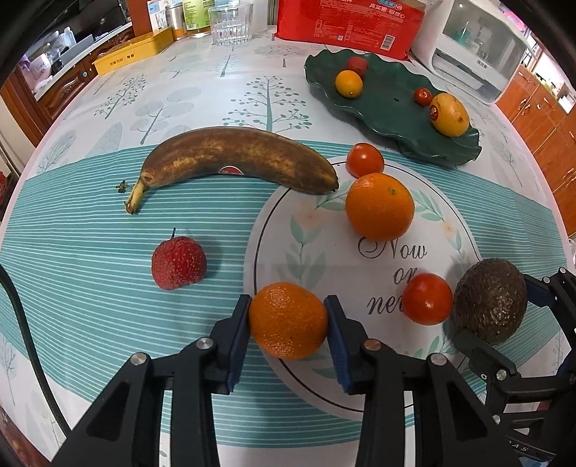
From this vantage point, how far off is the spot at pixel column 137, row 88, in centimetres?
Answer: 23.0 cm
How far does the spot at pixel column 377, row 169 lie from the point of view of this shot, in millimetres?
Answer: 157 mm
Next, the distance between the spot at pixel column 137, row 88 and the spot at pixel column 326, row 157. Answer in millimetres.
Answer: 307 mm
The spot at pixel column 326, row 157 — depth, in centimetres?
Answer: 17.9 cm
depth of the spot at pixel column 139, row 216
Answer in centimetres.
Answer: 14.5 cm
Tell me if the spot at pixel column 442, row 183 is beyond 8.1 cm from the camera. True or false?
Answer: True
